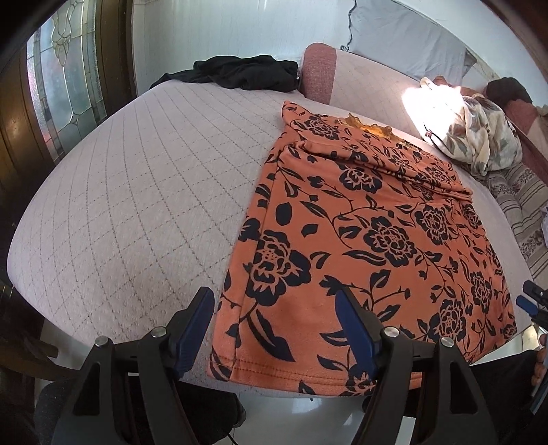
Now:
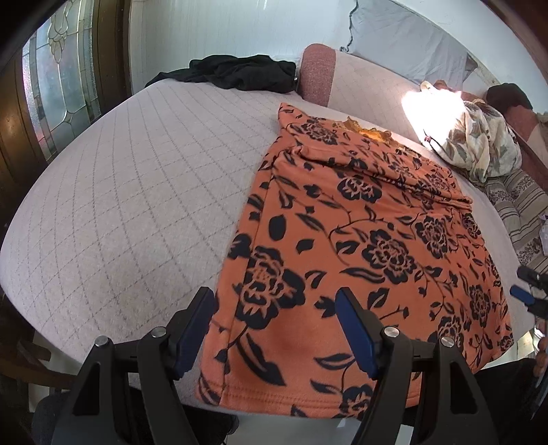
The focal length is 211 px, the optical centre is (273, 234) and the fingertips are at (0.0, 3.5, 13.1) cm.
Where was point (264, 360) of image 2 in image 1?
[273, 335]
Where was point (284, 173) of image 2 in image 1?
[288, 165]
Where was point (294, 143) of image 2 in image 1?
[298, 138]
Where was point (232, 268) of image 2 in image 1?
[243, 250]
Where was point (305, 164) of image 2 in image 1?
[309, 157]
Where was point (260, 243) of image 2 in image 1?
[268, 228]
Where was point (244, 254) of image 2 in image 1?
[253, 237]
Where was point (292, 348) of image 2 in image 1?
[299, 323]
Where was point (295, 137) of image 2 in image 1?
[298, 132]
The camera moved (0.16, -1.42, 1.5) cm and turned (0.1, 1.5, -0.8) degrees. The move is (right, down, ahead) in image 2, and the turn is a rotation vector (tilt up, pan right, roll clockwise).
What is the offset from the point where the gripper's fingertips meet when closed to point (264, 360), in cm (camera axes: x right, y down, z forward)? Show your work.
Match in image 1: (273, 335)
Lens distortion: too large to triangulate
Depth ~ 13.5 cm
Right of the camera ~ -0.7 cm
Down from the camera ~ 9.3 cm
Offset = (right, down, depth) - fingertips = (-0.7, 9.3, 13.5) - (0.0, 3.5, 13.1) = (-0.7, 5.8, 0.4) cm
Would closing now pinch that exact spot? no
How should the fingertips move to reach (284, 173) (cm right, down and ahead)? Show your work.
Match in image 1: (288, 165)
Lens distortion: small
Without the rotation = (288, 165) rotated by (-0.1, -1.5, 0.8) degrees = (283, 166)
Shift in y = 166 - 173 = -7 px, too small to triangulate
Depth ~ 25.5 cm
Right of the camera ~ 1.3 cm
Down from the camera ~ -7.7 cm
Offset = (right, down, depth) - fingertips = (1.3, -7.7, 25.5) - (0.0, 3.5, 13.1) = (1.3, -11.2, 12.4) cm
Would closing now pinch that exact spot? no
